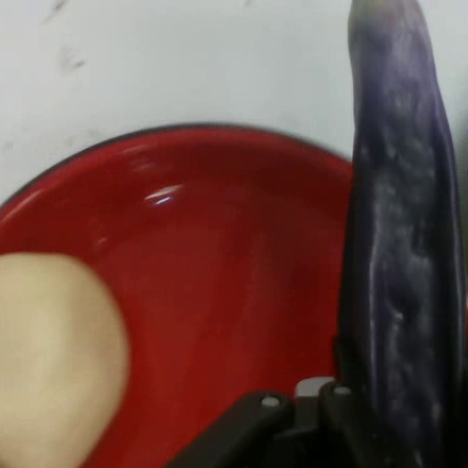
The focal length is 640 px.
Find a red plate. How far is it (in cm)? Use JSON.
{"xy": [210, 228], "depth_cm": 30.2}
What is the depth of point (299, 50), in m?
0.322
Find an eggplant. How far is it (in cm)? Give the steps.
Pixel: (403, 298)
Endpoints: (346, 231), (459, 235)
Apparent size = √((459 − 346)² + (235 − 231)²) = 113 px
Physical size ≈ 2.9 cm
Depth = focal length × physical size / apparent size = 640 × 2.9 / 113 = 16.4 cm
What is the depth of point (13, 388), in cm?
23.5
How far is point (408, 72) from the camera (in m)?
0.168
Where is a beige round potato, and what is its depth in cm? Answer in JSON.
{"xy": [42, 345], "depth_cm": 23.8}
